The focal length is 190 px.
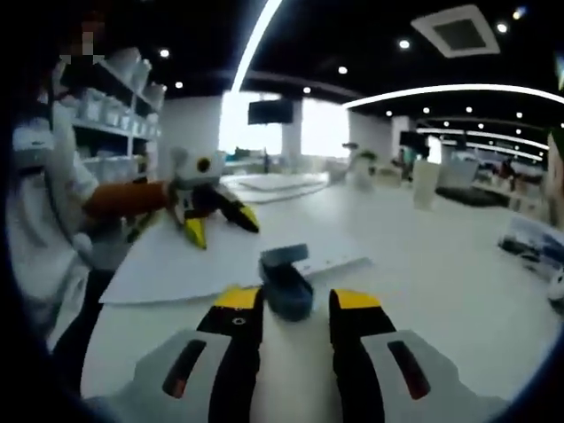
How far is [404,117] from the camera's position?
172.99 inches

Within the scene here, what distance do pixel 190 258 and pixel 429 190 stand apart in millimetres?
539

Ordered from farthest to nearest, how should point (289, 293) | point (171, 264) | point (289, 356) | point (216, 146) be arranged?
point (216, 146) > point (171, 264) > point (289, 293) > point (289, 356)

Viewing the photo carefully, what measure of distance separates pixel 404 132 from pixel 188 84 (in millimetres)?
5259

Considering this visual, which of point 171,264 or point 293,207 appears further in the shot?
point 293,207

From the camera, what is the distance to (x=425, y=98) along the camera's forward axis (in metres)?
3.190

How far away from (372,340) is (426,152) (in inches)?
184.35

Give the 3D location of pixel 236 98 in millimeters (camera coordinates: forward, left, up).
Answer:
(3919, 1155, 2730)

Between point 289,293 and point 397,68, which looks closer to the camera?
point 289,293

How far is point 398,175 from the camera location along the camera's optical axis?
821mm

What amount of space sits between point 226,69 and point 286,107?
2.342 meters

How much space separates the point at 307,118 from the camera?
14.886ft

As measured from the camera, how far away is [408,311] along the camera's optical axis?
0.113 metres

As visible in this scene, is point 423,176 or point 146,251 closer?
point 146,251

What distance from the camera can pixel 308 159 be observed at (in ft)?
15.056

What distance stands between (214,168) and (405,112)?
633.6 centimetres

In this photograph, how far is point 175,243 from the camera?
9.24 inches

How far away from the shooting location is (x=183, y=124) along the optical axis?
3.703 metres

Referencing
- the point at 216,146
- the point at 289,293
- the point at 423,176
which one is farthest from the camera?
the point at 216,146

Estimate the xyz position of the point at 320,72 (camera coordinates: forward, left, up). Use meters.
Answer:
(3.309, -0.819, 3.112)

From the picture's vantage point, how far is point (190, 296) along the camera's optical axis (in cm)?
14.1

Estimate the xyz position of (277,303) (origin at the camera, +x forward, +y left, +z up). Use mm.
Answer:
(122, 4, -65)

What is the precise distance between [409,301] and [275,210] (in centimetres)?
30.9
